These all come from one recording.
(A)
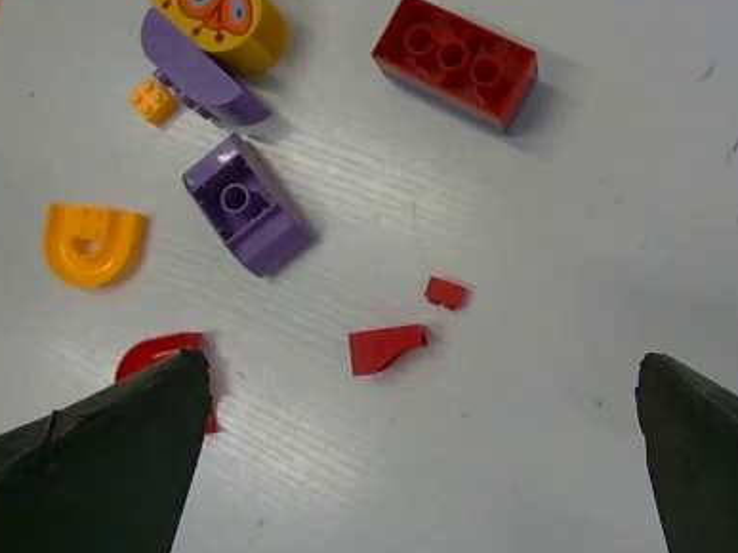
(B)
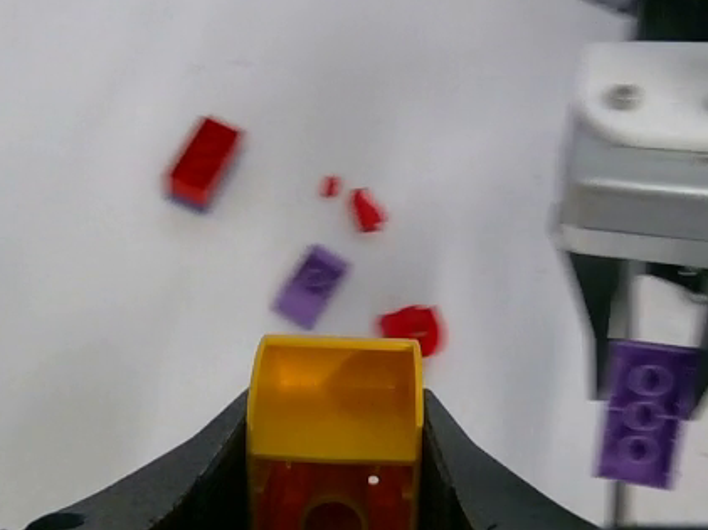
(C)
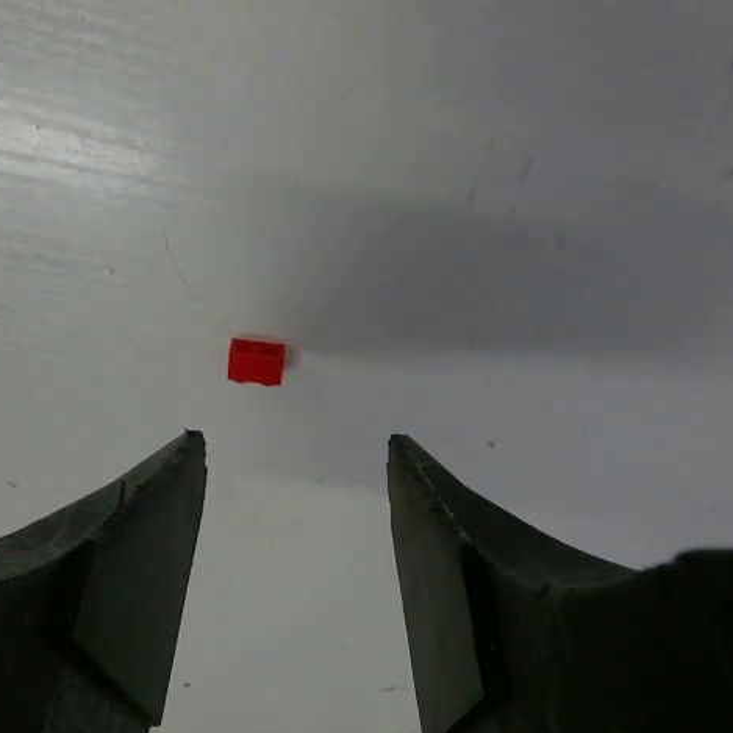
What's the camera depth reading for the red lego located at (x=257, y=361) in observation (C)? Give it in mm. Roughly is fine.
175 mm
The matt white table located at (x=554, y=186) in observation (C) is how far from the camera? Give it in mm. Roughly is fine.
152 mm
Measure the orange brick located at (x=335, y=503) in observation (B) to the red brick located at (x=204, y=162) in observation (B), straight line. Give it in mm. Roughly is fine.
394 mm
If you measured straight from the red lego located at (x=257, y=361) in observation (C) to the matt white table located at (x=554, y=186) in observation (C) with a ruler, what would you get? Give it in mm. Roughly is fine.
90 mm
